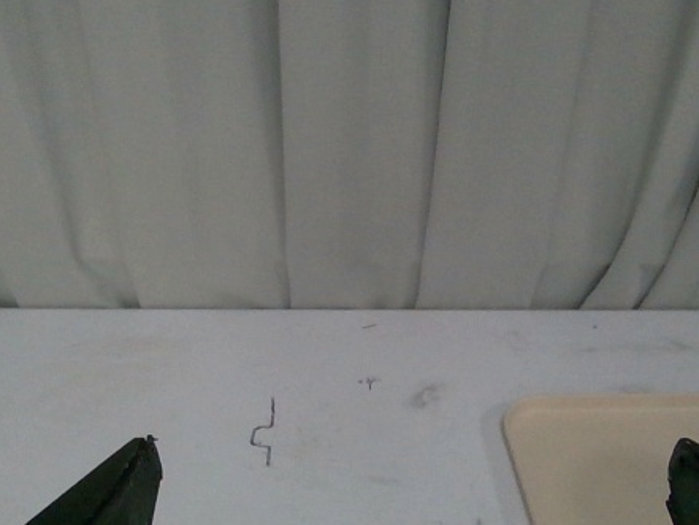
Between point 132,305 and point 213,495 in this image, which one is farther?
point 132,305

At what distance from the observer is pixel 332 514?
39.1cm

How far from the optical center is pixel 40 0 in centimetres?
44.4

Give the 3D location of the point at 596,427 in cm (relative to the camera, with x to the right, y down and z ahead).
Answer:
(18.4, 12.3, 46.5)

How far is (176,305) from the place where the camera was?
596 millimetres

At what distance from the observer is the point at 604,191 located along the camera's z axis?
0.530m

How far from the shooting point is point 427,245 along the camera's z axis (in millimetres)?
547

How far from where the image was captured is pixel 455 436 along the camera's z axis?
454mm

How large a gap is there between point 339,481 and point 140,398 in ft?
0.587

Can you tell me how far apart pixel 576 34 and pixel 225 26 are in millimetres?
243

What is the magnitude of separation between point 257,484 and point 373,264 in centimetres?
22.5

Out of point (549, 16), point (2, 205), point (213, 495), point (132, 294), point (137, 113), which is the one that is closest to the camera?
point (213, 495)

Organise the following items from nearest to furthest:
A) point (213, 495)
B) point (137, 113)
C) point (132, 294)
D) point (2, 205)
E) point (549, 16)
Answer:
point (213, 495) → point (549, 16) → point (137, 113) → point (2, 205) → point (132, 294)

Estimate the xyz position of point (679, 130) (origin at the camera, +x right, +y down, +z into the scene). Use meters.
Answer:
(0.254, -0.101, 0.493)

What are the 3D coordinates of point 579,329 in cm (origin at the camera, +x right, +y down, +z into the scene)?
(21.4, 6.2, 58.6)

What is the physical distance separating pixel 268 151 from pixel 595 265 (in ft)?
1.016

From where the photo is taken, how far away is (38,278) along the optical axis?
57.2cm

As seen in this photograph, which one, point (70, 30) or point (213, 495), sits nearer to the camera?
point (213, 495)

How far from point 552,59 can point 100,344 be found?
43.6 centimetres

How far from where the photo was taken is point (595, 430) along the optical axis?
463 millimetres

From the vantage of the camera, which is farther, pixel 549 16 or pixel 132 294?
pixel 132 294

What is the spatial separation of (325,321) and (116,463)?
0.506 metres

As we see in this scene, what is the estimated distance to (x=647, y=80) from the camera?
1.576ft
